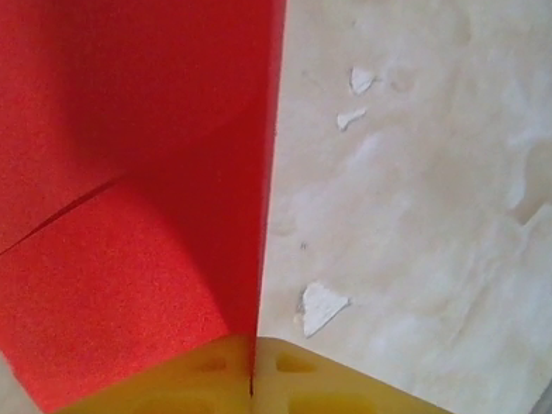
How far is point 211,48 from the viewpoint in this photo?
0.110 metres

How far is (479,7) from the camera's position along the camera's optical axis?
167 millimetres

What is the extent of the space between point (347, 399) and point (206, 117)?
62 millimetres

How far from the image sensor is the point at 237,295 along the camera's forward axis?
123mm

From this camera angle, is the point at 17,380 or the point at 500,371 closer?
the point at 17,380

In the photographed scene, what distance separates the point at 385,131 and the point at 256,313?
0.193ft

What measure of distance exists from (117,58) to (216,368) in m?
0.057

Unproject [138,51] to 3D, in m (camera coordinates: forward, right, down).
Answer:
(0.100, -0.026, -0.029)

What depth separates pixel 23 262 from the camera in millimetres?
93

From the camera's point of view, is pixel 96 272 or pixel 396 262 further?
pixel 396 262

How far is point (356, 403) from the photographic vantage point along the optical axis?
0.074 meters

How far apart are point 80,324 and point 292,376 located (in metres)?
0.044

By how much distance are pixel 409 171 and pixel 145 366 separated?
0.087 m

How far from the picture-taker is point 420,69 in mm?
154

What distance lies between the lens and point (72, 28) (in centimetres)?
9.2

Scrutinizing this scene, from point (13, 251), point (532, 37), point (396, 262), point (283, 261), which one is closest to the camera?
point (13, 251)

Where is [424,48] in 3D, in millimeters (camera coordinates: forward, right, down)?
(154, 41, -44)

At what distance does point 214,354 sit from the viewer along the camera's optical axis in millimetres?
85

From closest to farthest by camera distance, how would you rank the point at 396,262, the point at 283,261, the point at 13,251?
the point at 13,251 < the point at 283,261 < the point at 396,262

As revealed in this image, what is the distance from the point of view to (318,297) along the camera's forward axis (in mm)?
139

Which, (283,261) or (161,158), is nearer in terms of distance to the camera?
(161,158)

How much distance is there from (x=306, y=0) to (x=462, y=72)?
63 millimetres

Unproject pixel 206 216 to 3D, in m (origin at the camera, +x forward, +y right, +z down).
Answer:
(0.115, -0.014, 0.002)
